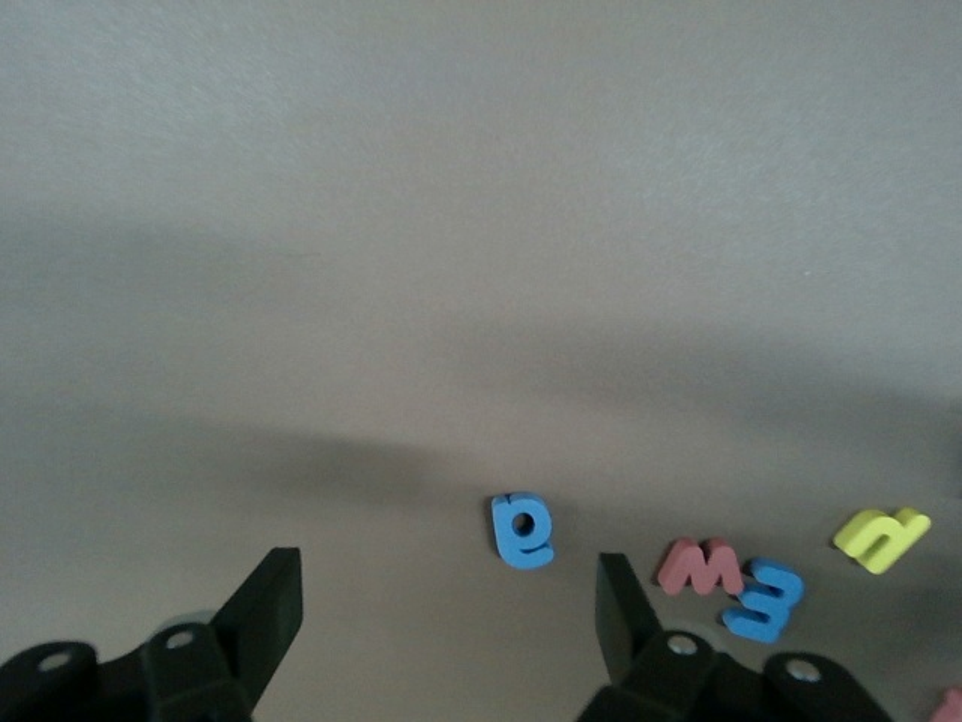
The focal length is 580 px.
What is the remaining forward travel for the fingers to reach the blue rounded letter at <522, 530>?
(1) 36.3 cm (2) 4.1 cm (3) 17.6 cm (4) 8.5 cm
Answer:
(4)
left or right for the blue rounded letter at <522, 530>
(1) left (2) right
Answer:
(2)
